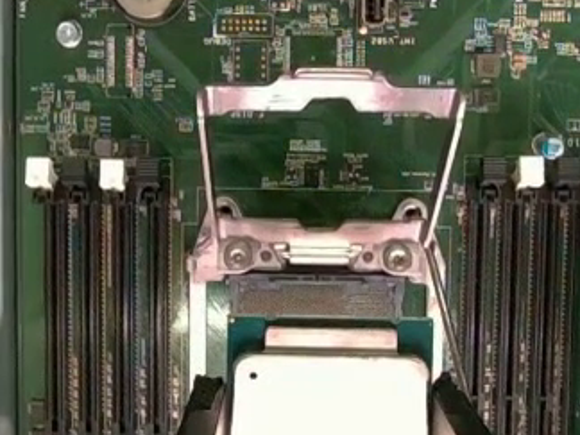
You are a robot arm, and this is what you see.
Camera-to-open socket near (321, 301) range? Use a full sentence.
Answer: The distance from the camera to the open socket near (321, 301) is 159 mm.
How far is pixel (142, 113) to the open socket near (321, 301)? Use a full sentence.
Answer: The straight-line distance between pixel (142, 113) and the open socket near (321, 301) is 87 mm.
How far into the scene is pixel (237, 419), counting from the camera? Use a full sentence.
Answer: In this image, the depth of pixel (237, 419) is roughly 152 mm.
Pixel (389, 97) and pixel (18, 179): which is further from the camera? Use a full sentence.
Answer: When pixel (389, 97) and pixel (18, 179) are compared by camera distance, the farther is pixel (18, 179).
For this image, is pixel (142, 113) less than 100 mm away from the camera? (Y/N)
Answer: N.
